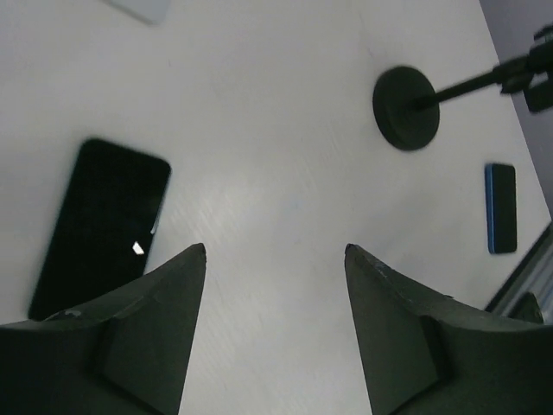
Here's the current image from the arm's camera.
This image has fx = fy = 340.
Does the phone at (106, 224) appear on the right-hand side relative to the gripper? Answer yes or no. no
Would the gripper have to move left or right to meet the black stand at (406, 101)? right
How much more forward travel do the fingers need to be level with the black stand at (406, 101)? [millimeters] about 299 mm
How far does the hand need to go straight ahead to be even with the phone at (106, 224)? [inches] about 3.0 in
